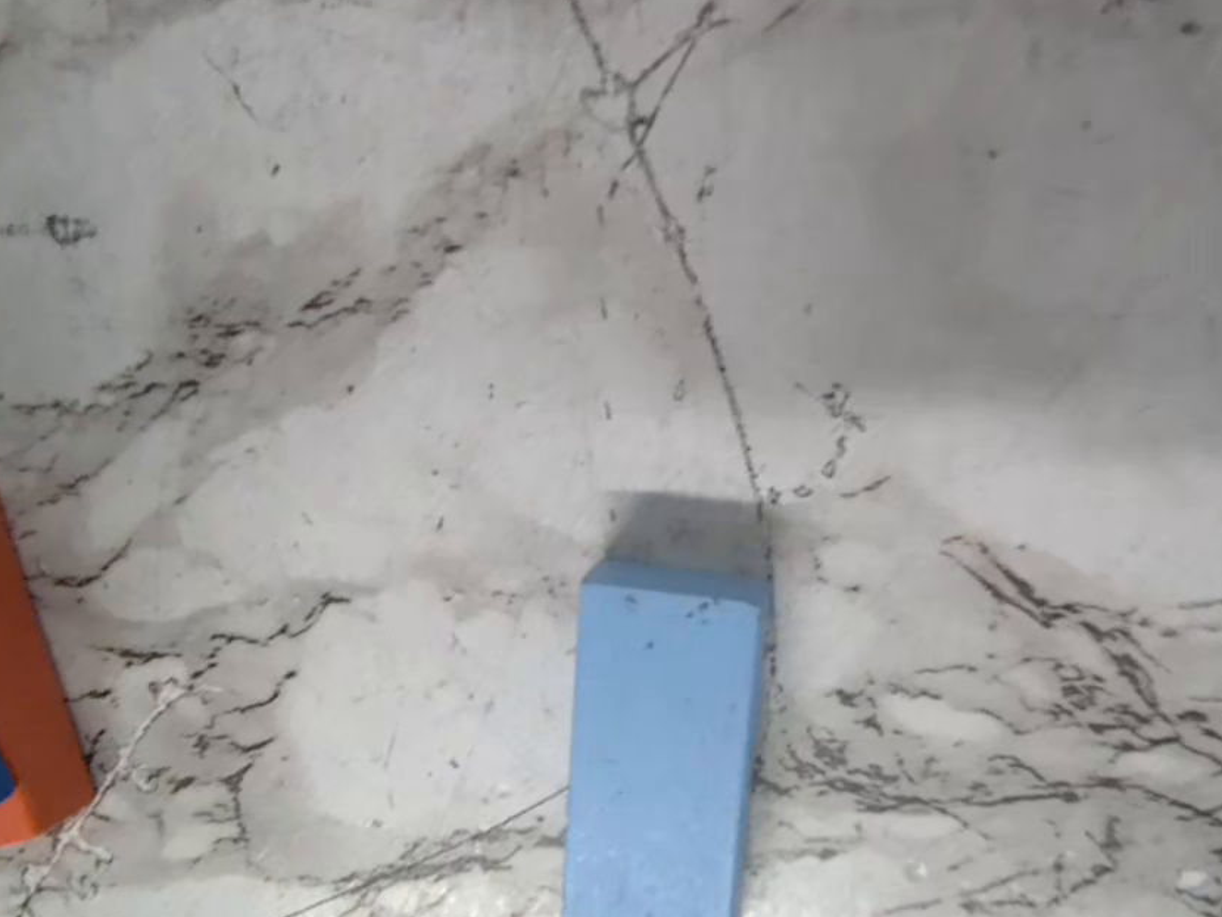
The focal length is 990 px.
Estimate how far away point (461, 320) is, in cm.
16.2
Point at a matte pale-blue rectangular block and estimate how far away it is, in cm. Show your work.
Pixel: (667, 627)
Edges: (572, 762), (751, 777)
Size in pixels = √((751 − 572)² + (777 − 762)²) = 180 px
Real size ≈ 2.8 cm
Depth = focal length × real size / size in pixels = 990 × 2.8 / 180 = 15.4 cm
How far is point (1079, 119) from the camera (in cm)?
14.4
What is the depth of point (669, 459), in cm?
16.2
